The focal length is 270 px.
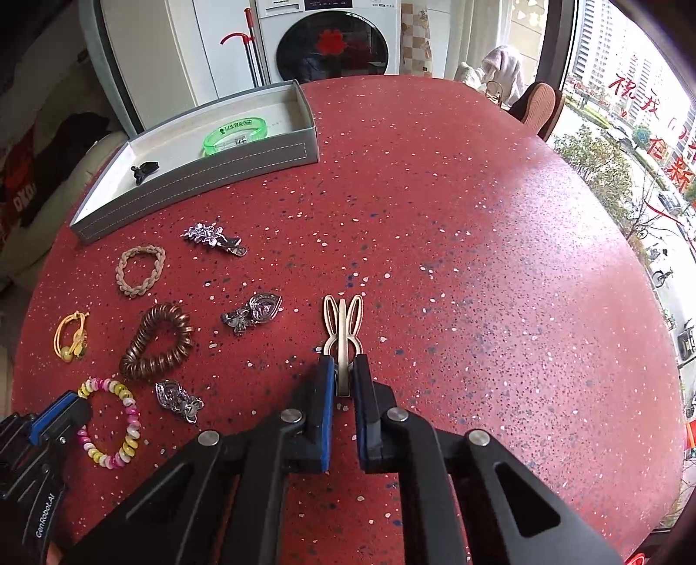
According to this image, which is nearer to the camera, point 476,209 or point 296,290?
point 296,290

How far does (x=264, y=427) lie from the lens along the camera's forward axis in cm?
6.8

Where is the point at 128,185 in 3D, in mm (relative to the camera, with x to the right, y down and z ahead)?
(-279, -147, 247)

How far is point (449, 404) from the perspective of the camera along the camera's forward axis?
11.8 cm

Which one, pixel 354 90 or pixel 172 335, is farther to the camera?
pixel 354 90

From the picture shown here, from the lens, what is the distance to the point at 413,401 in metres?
0.120

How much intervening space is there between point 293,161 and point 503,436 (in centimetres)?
25.0

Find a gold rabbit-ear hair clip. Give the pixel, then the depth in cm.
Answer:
(342, 324), 14.1 cm

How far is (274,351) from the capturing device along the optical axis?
0.449 feet

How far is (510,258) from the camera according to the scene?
157 millimetres

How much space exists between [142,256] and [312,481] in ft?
0.692

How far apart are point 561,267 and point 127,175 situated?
0.519 m

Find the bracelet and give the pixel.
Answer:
(115, 424)

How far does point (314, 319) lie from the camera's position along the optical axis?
0.145m

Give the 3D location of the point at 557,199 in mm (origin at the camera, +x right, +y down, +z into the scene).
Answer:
(218, -99, 189)

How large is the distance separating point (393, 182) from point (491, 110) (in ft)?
0.978

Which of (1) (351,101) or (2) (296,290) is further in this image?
(1) (351,101)

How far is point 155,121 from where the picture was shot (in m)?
0.693

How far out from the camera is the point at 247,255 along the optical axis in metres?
0.170
